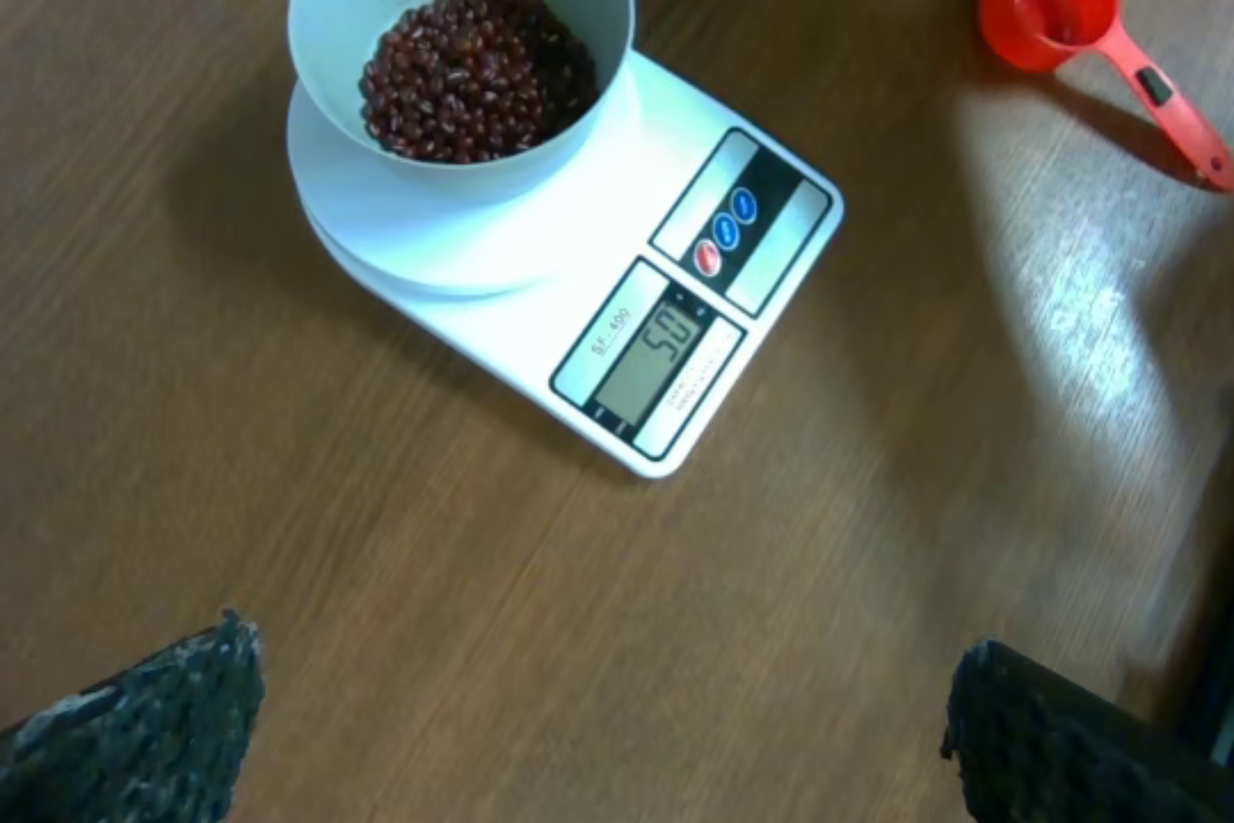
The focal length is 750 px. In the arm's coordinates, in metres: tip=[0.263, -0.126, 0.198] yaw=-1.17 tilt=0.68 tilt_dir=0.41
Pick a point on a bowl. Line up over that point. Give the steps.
Bowl: pixel (339, 37)
Where the gripper would land: (617, 610)
Offset right in the picture ≈ -0.105 m
Offset up in the picture ≈ 0.208 m
Picture right, in the arm's axes = (cos(yaw), sin(yaw)) = (cos(-1.17), sin(-1.17)) = (0.390, -0.921)
Picture up, in the arm's axes = (-sin(yaw), cos(yaw)) = (0.921, 0.390)
Move = offset right · picture right + offset up · picture up = -0.105 · (0.390, -0.921) + 0.208 · (0.921, 0.390) = (0.151, 0.178) m
Target = tip + move = (0.263, -0.126) + (0.151, 0.178) = (0.414, 0.052) m
Length of the move = √(0.151² + 0.178²) = 0.233 m
Lined up before the move (within 0.02 m)? 0.233 ≥ 0.02, so no
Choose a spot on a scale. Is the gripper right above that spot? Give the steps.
Scale: pixel (609, 284)
Where the gripper would land: (617, 610)
Offset right in the picture ≈ -0.005 m
Offset up in the picture ≈ 0.129 m
Picture right, in the arm's axes = (cos(yaw), sin(yaw)) = (cos(-1.17), sin(-1.17)) = (0.390, -0.921)
Picture up, in the arm's axes = (-sin(yaw), cos(yaw)) = (0.921, 0.390)
Move = offset right · picture right + offset up · picture up = -0.005 · (0.390, -0.921) + 0.129 · (0.921, 0.390) = (0.117, 0.055) m
Target = tip + move = (0.263, -0.126) + (0.117, 0.055) = (0.380, -0.071) m
Length of the move = √(0.117² + 0.055²) = 0.129 m
Lined up (within 0.02 m)? 0.129 ≥ 0.02, so no
